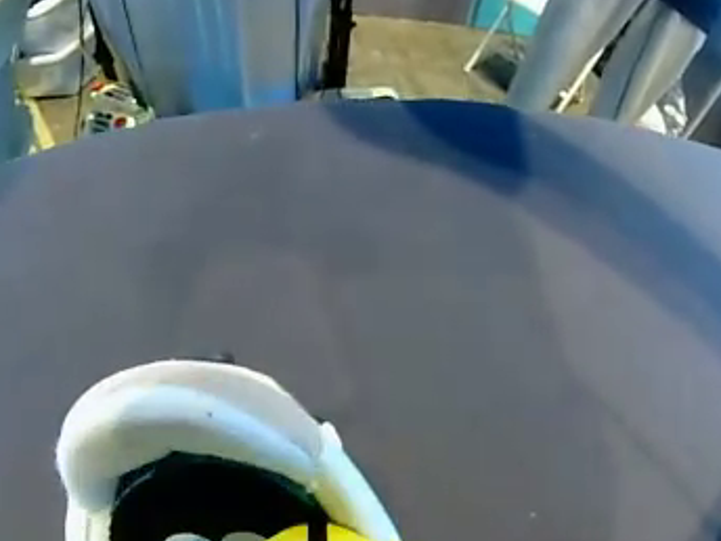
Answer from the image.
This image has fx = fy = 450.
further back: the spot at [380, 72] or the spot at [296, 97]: the spot at [380, 72]
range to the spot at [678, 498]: 17.9cm
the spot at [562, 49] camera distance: 98.9cm
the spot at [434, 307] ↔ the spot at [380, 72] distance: 166.4cm
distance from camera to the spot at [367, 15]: 193.9cm
